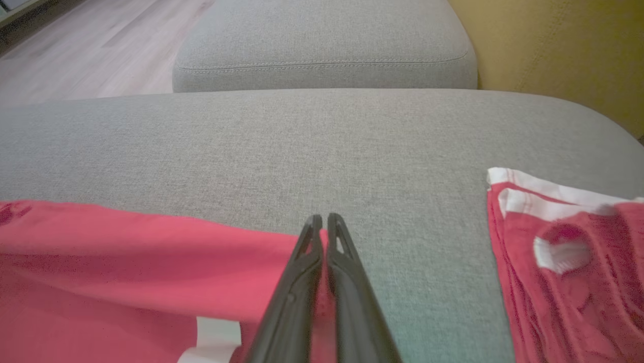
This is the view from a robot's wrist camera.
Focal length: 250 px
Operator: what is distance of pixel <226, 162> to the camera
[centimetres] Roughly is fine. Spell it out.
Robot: twenty-two centimetres
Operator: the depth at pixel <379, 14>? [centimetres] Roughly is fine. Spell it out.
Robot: forty-five centimetres
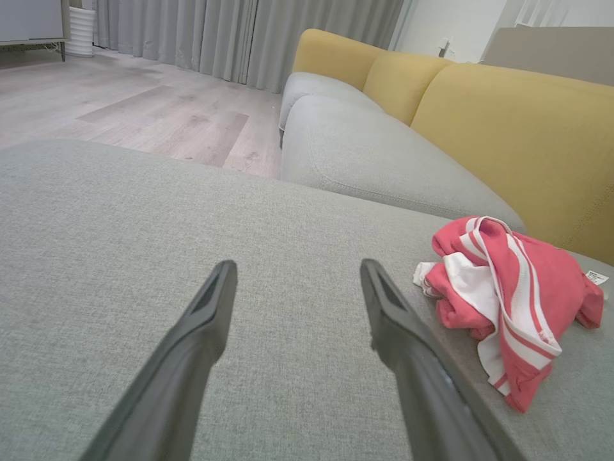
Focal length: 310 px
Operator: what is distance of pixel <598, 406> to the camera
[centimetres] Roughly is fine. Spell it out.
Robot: twenty-four centimetres
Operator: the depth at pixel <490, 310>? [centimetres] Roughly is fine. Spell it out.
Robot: twenty-two centimetres
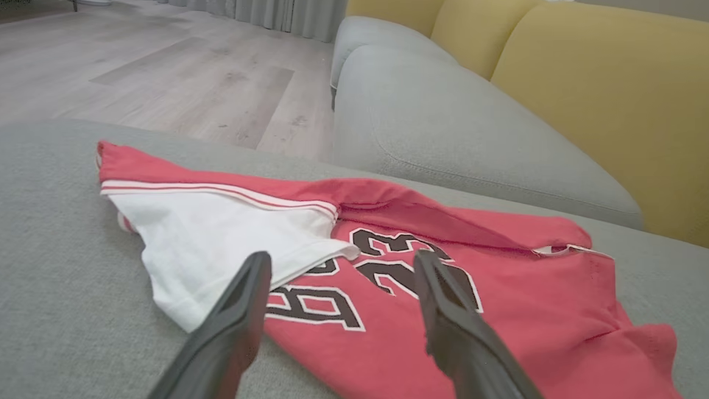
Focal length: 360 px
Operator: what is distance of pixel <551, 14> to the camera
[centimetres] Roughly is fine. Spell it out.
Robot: one hundred thirty centimetres
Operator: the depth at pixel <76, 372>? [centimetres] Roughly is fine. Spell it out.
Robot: fifteen centimetres
